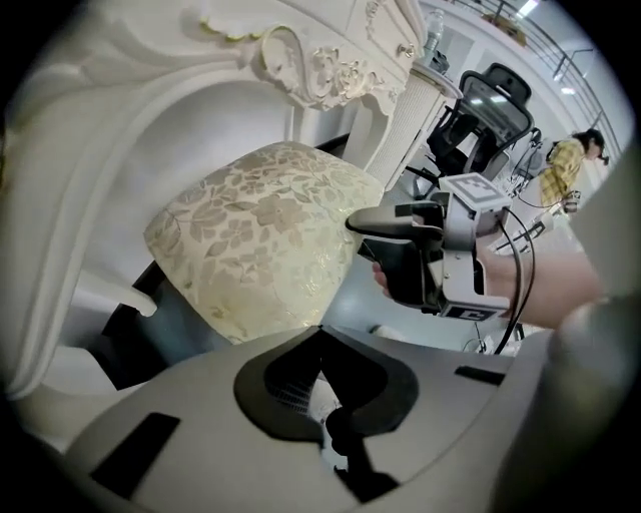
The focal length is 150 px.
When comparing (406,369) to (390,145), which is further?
(390,145)

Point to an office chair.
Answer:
(490, 96)

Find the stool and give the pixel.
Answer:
[260,231]

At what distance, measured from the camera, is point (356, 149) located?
2.698ft

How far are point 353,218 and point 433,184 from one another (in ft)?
4.791

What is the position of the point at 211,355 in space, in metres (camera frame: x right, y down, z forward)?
(-0.059, 0.053, 0.064)

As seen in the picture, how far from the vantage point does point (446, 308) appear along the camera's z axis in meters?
0.113

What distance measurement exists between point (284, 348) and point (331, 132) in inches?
54.98

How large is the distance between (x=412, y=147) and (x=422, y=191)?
677 mm

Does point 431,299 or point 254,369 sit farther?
point 431,299

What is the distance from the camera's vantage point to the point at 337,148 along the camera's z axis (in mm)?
1244

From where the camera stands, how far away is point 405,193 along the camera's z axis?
1.090 m

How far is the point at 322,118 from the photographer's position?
76.7 centimetres

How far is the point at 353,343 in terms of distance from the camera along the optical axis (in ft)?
0.260

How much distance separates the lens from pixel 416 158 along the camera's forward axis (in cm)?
161.1

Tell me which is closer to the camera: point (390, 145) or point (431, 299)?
point (431, 299)

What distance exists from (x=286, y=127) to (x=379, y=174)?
1.927 feet

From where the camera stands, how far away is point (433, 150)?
0.842 metres

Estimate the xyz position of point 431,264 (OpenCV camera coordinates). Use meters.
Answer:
(0.109, 0.006, 0.129)
